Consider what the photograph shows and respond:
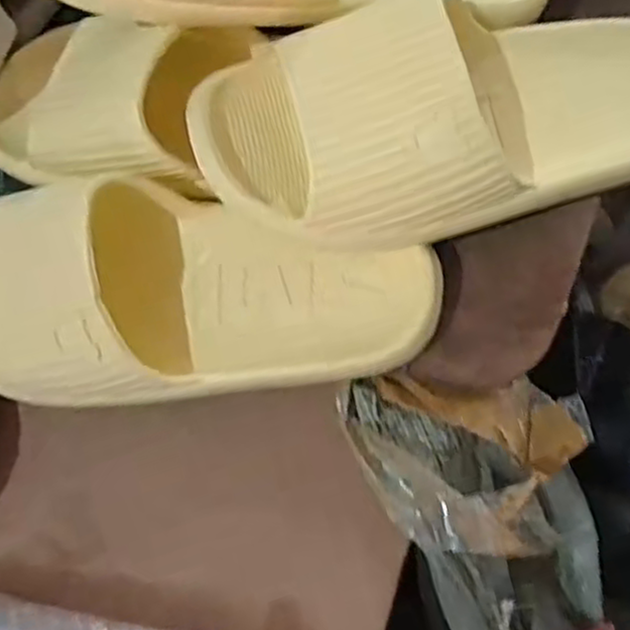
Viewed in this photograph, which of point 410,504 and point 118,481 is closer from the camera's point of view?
point 410,504

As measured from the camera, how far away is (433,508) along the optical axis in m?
0.347

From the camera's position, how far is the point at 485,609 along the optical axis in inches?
15.89

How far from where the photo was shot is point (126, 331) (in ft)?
1.211

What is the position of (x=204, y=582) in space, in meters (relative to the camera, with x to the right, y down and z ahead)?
(-0.050, 0.125, 0.373)

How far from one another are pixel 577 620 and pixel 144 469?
29.5cm

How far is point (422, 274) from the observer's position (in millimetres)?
344

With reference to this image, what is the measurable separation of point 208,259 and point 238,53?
0.100 meters

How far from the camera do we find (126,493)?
1.266 ft

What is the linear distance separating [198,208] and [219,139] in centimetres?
4.4

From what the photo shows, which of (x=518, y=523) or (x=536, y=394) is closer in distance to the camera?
(x=518, y=523)

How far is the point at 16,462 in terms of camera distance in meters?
0.398

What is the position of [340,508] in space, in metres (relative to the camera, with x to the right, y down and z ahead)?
(0.014, 0.090, 0.359)

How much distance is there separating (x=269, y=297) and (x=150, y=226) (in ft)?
0.228

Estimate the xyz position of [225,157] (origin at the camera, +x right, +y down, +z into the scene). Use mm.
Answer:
(-39, -71, 328)

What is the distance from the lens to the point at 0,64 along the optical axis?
0.389 m

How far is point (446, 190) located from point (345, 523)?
6.50 inches

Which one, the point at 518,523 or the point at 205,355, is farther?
the point at 205,355

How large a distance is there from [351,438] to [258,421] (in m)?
0.048

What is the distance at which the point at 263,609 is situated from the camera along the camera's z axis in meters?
0.363

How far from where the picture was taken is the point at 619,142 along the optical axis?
332 millimetres
